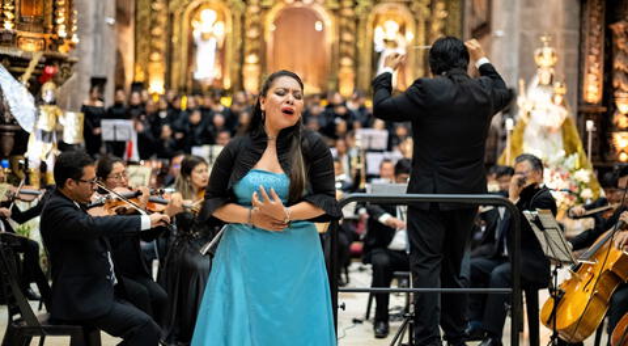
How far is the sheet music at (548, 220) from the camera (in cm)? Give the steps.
Endpoints: (544, 209), (560, 231)
Physical size ≈ 17.2 cm
Apparent size = √((560 − 544)² + (231 − 209)²) = 27 px
Focal length ≈ 1710 px
Depth = focal length × physical size / apparent size = 1710 × 17.2 / 27 = 1089.3 cm
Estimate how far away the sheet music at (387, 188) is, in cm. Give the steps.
Endpoints: (367, 188), (406, 188)
Physical size ≈ 33.3 cm
Apparent size = 406 − 367 = 39 px
Depth = focal length × physical size / apparent size = 1710 × 33.3 / 39 = 1460.1 cm
